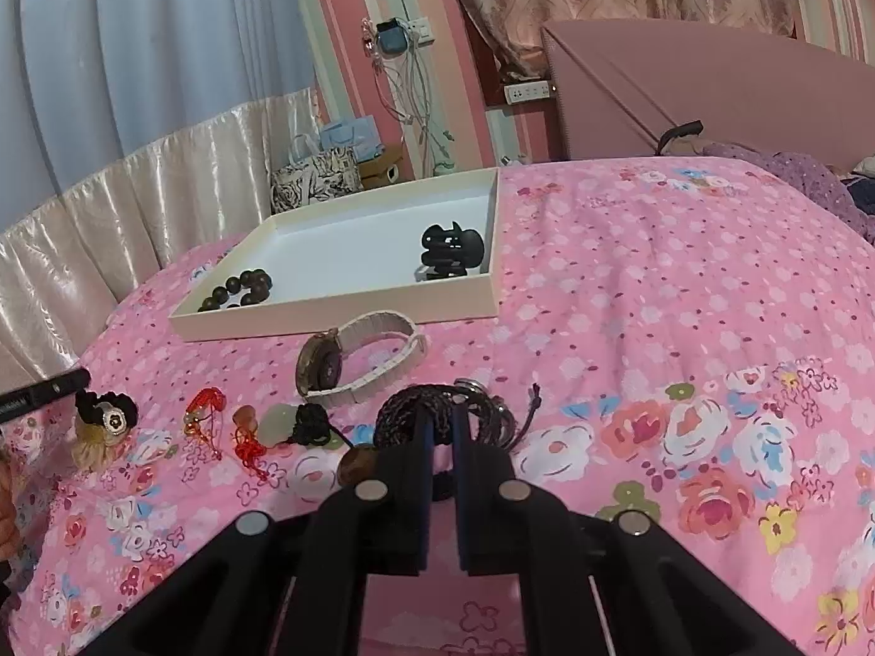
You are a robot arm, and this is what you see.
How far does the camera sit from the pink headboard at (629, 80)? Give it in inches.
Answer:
36 inches
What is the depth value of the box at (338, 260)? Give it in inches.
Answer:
16 inches
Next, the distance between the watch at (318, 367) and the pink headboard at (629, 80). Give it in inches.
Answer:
47 inches
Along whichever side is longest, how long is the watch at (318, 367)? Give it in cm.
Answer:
8 centimetres
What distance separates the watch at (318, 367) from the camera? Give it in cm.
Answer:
22 centimetres
